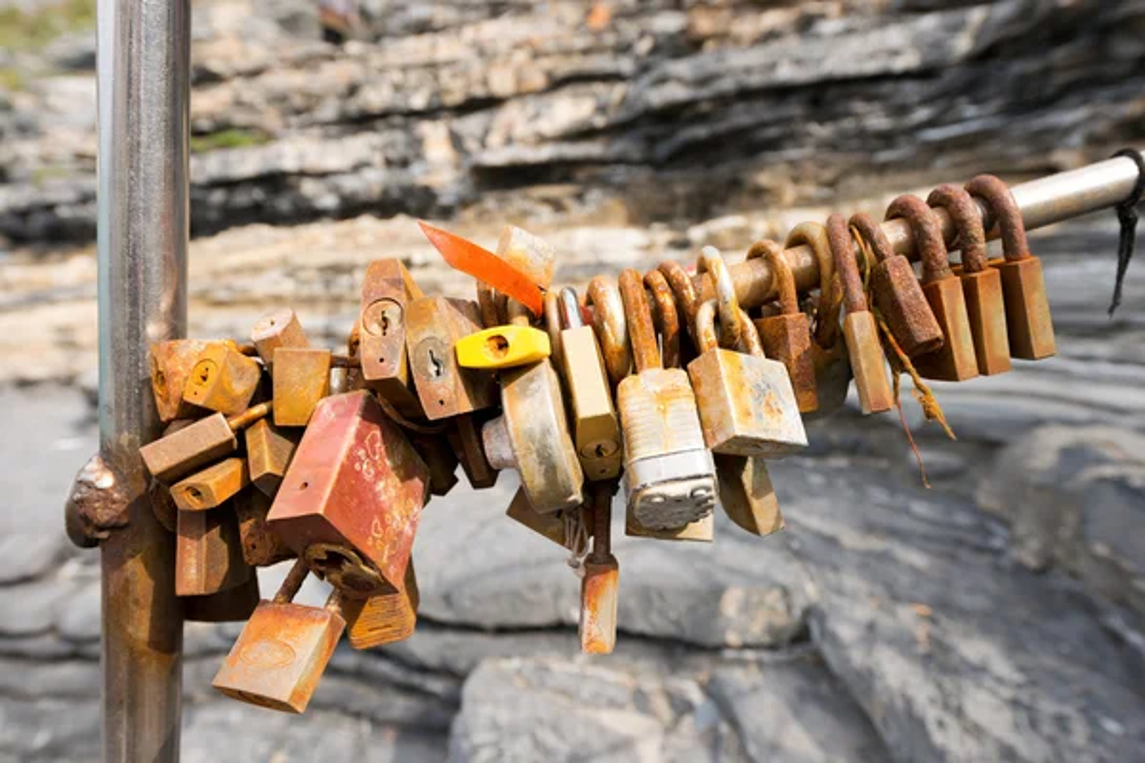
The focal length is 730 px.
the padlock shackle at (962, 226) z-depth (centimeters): 26.7
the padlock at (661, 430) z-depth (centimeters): 21.9
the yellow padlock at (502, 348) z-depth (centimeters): 22.1
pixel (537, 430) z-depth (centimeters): 21.7
